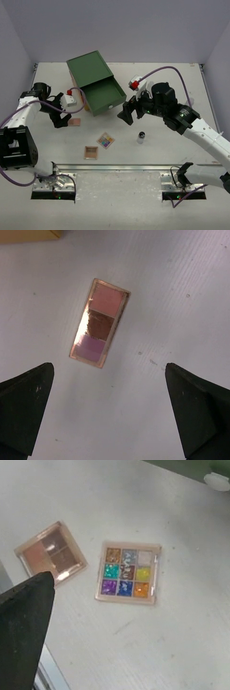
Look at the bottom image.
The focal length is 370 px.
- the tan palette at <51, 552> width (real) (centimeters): 7.0
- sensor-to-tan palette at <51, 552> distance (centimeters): 45.1
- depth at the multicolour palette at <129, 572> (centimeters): 43.3
